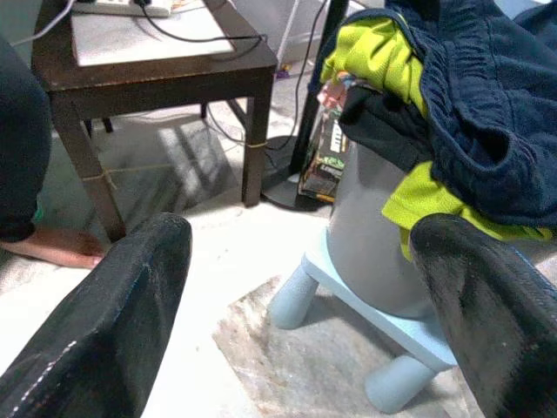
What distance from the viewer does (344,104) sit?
1.120 feet

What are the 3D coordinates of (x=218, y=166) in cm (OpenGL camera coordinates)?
(-19.1, 12.4, -103.5)

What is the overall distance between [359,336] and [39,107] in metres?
0.779

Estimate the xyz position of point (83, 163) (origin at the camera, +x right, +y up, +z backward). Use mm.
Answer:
(-384, 88, -671)

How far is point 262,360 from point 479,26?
703 mm

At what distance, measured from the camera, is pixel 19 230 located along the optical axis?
31.01 inches

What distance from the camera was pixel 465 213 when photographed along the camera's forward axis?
27.3 centimetres

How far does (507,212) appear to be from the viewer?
25.2 centimetres

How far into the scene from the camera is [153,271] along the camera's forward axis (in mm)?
71

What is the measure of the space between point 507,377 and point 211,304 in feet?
2.631

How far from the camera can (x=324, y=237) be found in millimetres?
595

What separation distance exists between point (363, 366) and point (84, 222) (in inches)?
30.72

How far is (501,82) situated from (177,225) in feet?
1.103

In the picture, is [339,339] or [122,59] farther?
[339,339]

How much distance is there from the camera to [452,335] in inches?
3.28

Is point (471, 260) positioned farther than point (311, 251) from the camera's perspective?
No

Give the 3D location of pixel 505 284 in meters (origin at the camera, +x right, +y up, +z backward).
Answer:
(0.042, -0.014, -0.065)

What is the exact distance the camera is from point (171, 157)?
1.028m

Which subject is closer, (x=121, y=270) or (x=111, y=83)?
(x=121, y=270)

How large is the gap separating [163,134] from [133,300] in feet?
3.588

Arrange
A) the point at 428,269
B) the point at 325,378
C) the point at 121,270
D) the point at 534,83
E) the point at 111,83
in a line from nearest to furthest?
the point at 121,270, the point at 428,269, the point at 534,83, the point at 111,83, the point at 325,378

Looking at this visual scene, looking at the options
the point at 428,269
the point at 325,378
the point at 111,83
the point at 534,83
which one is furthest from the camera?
the point at 325,378

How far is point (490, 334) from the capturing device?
0.068 metres
